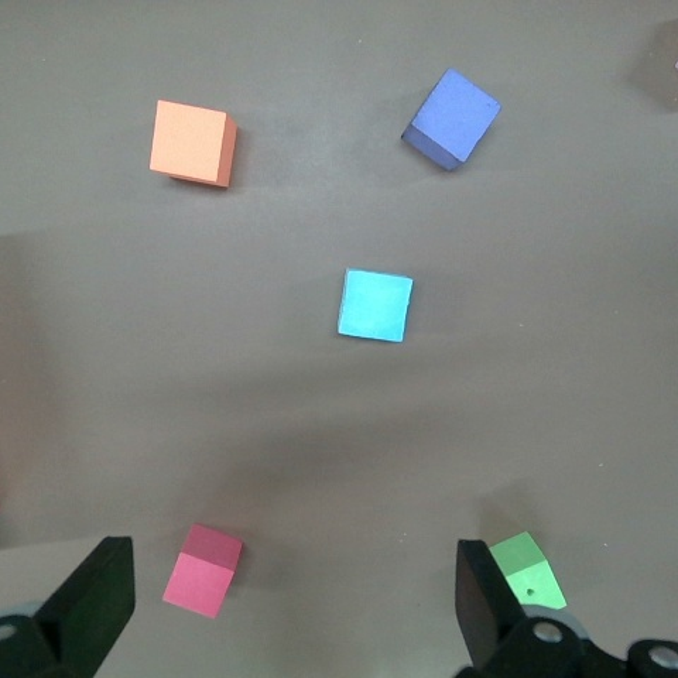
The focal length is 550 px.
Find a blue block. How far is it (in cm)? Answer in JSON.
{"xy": [458, 112], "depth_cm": 47.5}
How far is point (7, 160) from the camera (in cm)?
53.3
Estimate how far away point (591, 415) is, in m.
0.594
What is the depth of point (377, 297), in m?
0.506
